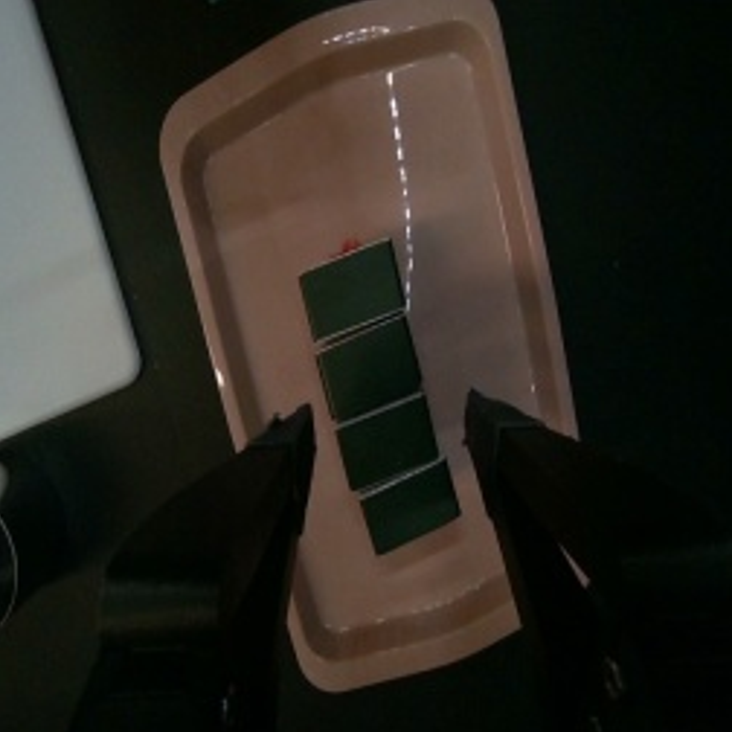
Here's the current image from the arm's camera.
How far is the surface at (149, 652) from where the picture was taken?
0.070 m

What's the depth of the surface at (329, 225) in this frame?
0.201 m

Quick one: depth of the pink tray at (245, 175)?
0.199 m

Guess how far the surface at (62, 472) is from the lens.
0.215 m

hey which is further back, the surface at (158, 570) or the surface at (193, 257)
The surface at (193, 257)

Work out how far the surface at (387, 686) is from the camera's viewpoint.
0.229 m

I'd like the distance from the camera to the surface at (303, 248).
0.202 m

